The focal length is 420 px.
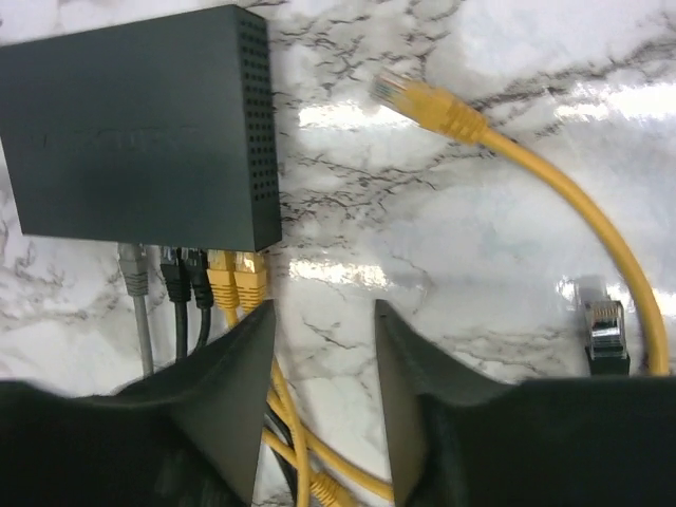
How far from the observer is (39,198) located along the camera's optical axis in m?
0.224

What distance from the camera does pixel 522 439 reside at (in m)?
0.034

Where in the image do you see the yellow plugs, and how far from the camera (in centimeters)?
[250,282], 19.8 centimeters

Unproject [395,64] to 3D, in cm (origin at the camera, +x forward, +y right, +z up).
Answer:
(16.6, 2.2, 7.7)

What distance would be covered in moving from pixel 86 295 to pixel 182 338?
0.090 meters

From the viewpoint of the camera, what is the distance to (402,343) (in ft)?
0.331

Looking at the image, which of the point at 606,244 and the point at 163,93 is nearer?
the point at 606,244

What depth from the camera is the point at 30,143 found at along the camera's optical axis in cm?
21.6

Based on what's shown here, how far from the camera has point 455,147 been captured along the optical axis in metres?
0.166

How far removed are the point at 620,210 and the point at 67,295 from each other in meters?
0.317

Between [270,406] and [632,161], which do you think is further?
[270,406]

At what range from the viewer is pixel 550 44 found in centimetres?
14.5

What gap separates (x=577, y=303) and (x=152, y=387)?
15.6cm

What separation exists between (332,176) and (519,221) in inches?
3.20

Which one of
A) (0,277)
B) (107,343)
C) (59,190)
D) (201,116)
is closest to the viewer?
(201,116)

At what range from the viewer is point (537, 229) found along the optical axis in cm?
16.2

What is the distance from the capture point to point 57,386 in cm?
30.8

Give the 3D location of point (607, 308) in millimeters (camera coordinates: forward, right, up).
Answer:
(149, 97, -19)
